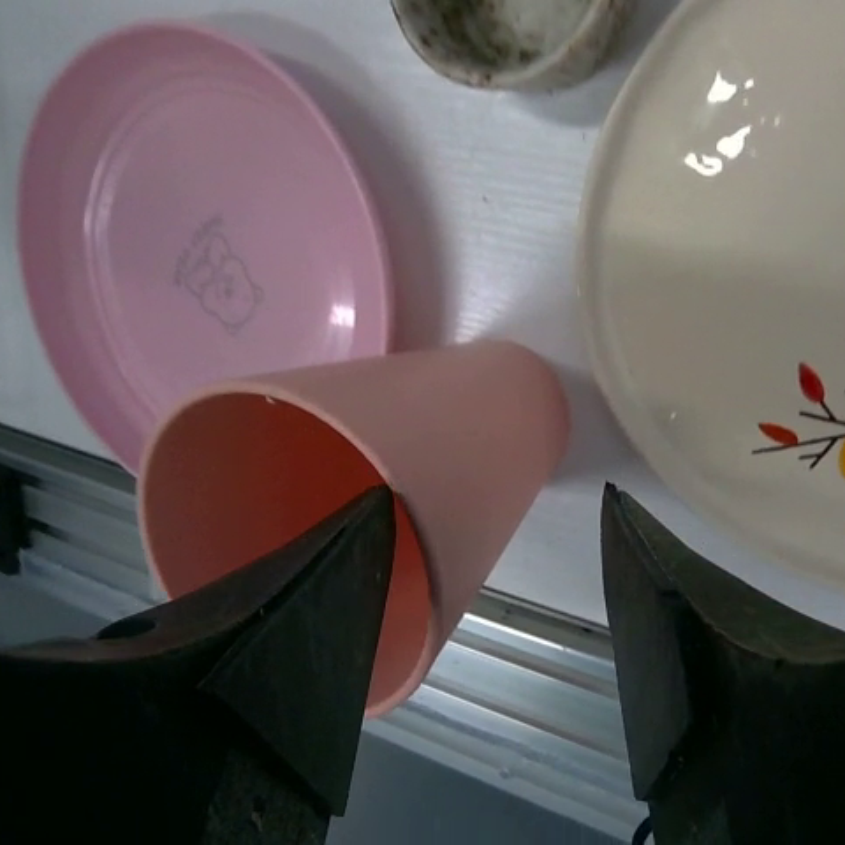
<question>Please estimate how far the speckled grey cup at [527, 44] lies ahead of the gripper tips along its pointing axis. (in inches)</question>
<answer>6 inches</answer>
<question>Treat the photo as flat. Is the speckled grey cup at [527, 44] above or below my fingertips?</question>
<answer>above</answer>
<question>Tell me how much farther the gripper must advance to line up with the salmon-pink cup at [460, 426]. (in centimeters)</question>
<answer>3 centimeters</answer>
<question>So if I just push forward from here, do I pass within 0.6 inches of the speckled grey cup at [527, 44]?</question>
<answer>no</answer>
